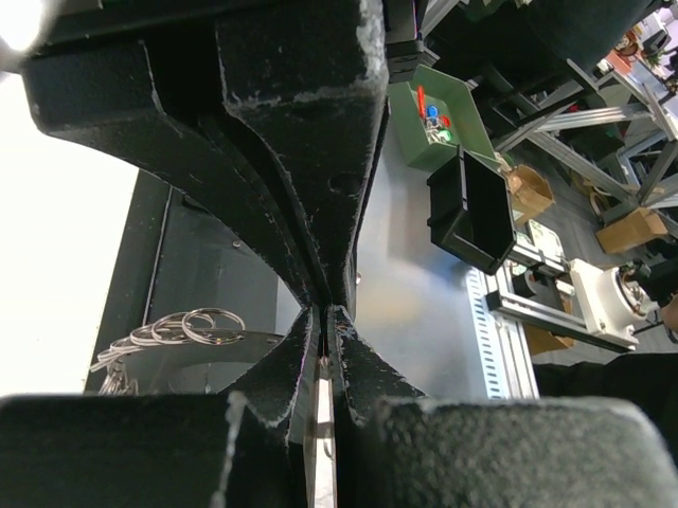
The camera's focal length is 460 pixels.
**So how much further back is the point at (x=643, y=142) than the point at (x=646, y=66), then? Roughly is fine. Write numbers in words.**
seventy centimetres

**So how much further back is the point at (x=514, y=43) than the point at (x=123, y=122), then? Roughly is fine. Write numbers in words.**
one hundred seventy-three centimetres

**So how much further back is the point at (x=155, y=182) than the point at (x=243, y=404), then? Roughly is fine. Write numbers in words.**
forty-five centimetres

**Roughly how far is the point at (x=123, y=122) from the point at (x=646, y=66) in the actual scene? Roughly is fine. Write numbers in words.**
three hundred fifty-six centimetres

